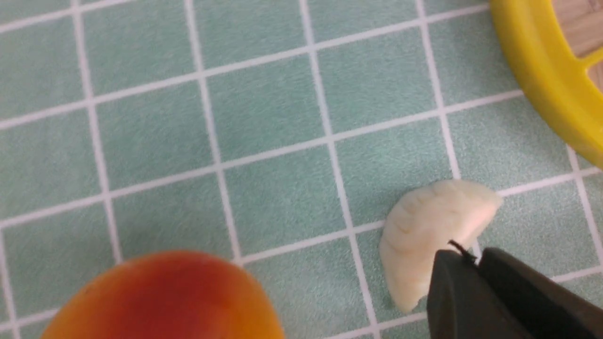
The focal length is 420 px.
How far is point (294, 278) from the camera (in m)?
0.176
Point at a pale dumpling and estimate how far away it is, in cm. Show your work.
Location: (444, 212)
Opposite edges: (385, 277), (472, 182)
Apparent size = sqrt((472 - 385)^2 + (277 - 182)^2) = 129 px
Real size ≈ 5.3 cm
Distance = focal length * real size / apparent size = 420 * 5.3 / 129 = 17.3 cm
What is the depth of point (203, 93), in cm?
18.3
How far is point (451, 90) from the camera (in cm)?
18.1
